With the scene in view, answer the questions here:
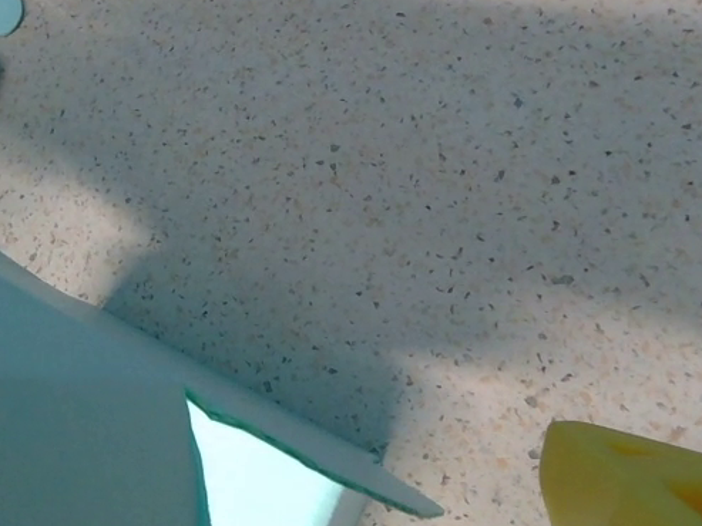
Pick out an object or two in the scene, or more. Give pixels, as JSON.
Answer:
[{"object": "tilted panel", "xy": [59, 364]}]

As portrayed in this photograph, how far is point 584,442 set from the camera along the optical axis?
0.08 meters

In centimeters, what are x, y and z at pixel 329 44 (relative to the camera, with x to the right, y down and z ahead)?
(-1.0, -10.3, 25.9)

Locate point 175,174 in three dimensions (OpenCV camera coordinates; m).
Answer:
(-0.086, -0.044, 0.268)

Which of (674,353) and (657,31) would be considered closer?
(674,353)

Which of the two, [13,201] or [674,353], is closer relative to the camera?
[674,353]

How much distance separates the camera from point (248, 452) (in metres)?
0.22

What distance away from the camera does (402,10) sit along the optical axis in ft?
0.82

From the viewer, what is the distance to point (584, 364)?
0.19 meters

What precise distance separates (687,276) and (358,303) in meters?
0.12

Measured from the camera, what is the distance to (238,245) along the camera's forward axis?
0.812 ft

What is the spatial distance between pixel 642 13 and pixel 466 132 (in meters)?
0.08

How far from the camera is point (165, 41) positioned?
293mm

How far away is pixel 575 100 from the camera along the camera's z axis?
21.7 cm

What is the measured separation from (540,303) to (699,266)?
0.05 metres

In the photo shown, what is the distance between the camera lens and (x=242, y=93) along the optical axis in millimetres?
268

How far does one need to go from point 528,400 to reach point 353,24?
18.1cm

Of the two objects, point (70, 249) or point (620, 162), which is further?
point (70, 249)
